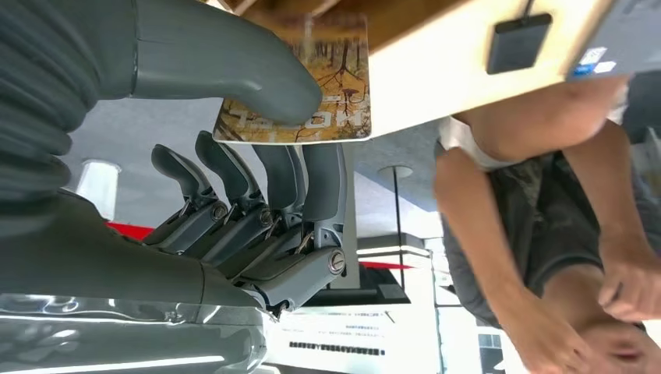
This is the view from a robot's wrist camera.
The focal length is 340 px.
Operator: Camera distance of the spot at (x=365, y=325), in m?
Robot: 2.8 m
